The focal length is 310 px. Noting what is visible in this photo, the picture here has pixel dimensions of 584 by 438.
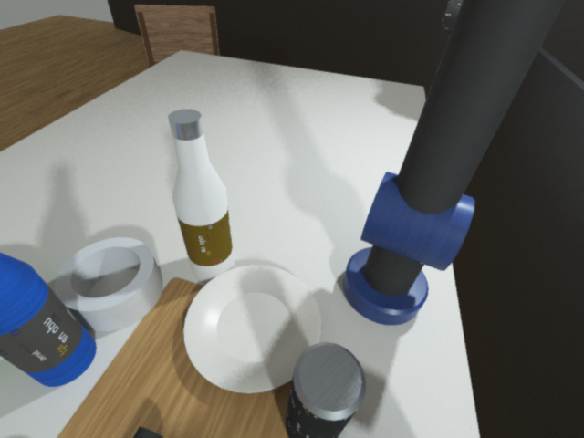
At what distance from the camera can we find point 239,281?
41.9 cm

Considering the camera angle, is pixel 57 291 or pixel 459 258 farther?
pixel 459 258

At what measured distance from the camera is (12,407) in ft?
1.02

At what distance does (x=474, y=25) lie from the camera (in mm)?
224

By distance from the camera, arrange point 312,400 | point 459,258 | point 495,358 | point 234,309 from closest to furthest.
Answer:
point 312,400 → point 234,309 → point 495,358 → point 459,258

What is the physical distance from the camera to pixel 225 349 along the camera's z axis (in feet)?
1.18

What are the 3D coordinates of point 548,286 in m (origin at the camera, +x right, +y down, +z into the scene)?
(0.458, 0.120, 0.552)

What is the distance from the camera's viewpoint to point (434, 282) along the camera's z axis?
453 millimetres

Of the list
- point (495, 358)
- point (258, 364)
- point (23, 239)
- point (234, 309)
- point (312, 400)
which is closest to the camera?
point (312, 400)

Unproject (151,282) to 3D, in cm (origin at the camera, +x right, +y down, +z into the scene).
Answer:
(-17.3, 7.8, 38.1)

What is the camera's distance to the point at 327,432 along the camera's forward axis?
23.1 cm

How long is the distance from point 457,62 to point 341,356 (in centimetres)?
24.2

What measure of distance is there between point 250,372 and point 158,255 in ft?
0.74

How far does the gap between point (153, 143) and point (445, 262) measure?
620 mm

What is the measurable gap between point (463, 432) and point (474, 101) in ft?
1.06

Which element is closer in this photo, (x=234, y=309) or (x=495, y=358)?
(x=234, y=309)

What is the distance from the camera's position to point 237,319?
0.39 metres

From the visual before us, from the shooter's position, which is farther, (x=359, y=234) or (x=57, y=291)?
(x=359, y=234)

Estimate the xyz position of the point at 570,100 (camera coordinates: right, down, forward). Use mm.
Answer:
(541, -229, 601)

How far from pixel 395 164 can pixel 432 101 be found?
42.2 cm

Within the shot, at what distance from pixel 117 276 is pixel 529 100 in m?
0.95

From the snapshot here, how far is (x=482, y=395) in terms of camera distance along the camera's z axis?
0.68m

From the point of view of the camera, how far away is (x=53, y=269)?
0.43 meters
